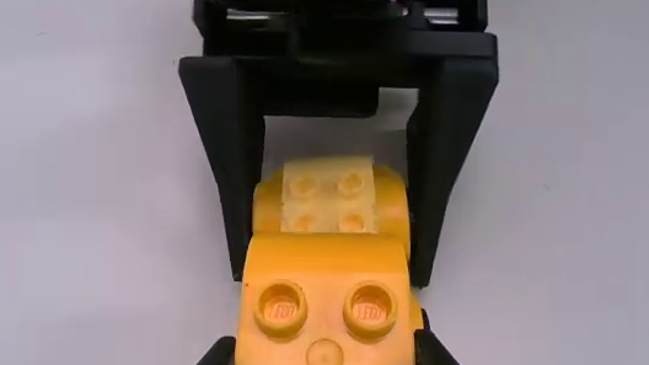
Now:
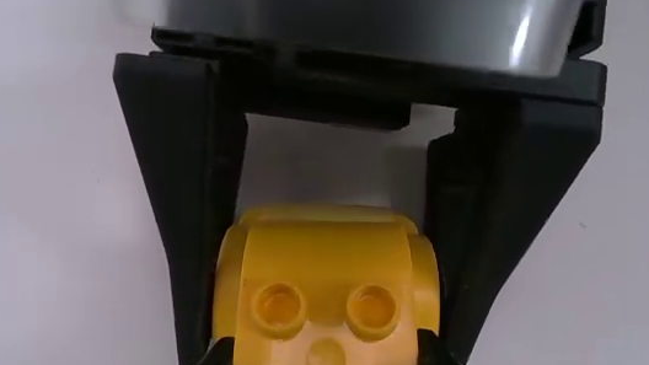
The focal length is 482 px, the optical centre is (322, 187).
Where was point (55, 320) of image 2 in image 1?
[148, 317]
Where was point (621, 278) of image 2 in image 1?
[578, 232]
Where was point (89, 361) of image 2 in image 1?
[177, 343]
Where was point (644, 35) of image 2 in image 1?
[572, 53]
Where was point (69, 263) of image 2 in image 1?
[153, 276]
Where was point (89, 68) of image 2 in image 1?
[149, 138]
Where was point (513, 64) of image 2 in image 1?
moved
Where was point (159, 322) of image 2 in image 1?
[225, 309]
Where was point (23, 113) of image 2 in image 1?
[105, 176]
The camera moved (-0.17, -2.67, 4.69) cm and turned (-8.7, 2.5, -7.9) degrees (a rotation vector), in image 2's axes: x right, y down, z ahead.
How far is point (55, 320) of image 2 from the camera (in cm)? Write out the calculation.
In image 1: (148, 317)
Lens distortion: small
Without the rotation = (148, 317) rotated by (8.7, -2.5, 7.9) degrees = (117, 217)
Disparity in y = 217 − 320 = -103 px
Pixels from centre = 217 − 187 = 30 px
Depth = (focal length × move down − pixels from centre × move ahead) / disparity = (482 × (-2.67) − 30 × 4.69) / (-103) = (-1286.94 − 140.7) / (-103) = -1427.64 / (-103) = 13.9 cm
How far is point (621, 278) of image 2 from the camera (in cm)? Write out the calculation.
In image 1: (578, 232)
Lens distortion: small
Without the rotation = (578, 232) rotated by (8.7, -2.5, 7.9) degrees = (546, 191)
Disparity in y = 191 − 278 = -87 px
Pixels from centre = 191 − 187 = 4 px
Depth = (focal length × move down − pixels from centre × move ahead) / disparity = (482 × (-2.67) − 4 × 4.69) / (-87) = (-1286.94 − 18.76) / (-87) = -1305.7 / (-87) = 15.0 cm
